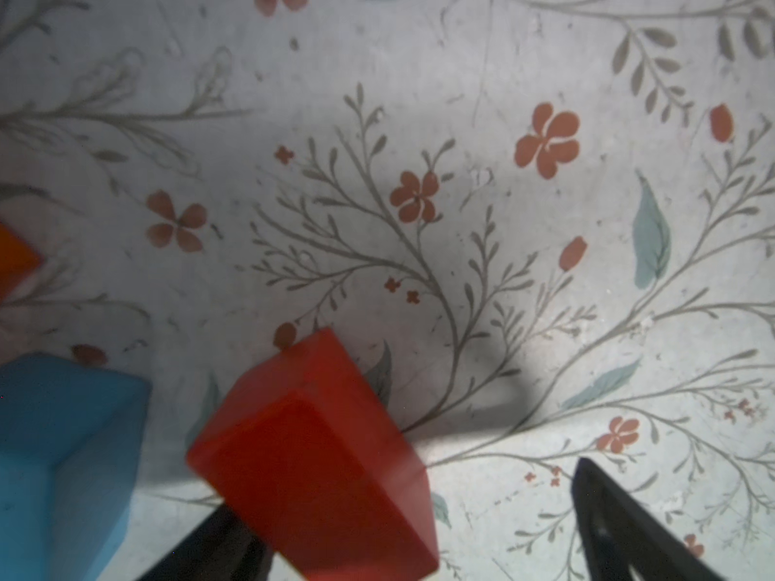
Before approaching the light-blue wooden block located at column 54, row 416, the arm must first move 8.2 cm left and 3.3 cm up.
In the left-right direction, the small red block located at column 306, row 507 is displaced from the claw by 2.5 cm left.
